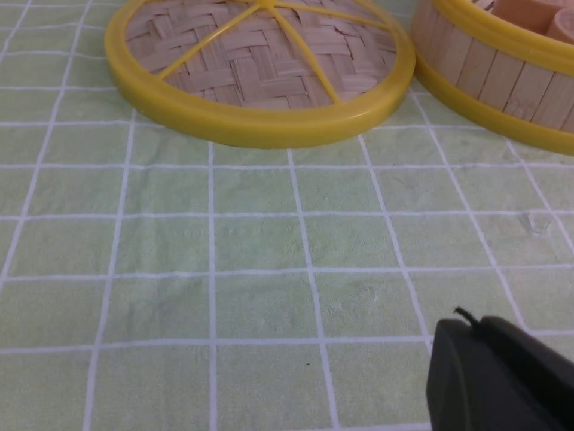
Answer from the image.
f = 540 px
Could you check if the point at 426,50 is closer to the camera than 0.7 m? yes
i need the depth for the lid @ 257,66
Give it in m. 0.36 m
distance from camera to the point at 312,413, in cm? 21 cm
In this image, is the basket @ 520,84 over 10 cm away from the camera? yes
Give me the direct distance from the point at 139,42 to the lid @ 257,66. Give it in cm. 8 cm
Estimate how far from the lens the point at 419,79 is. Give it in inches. 16 in
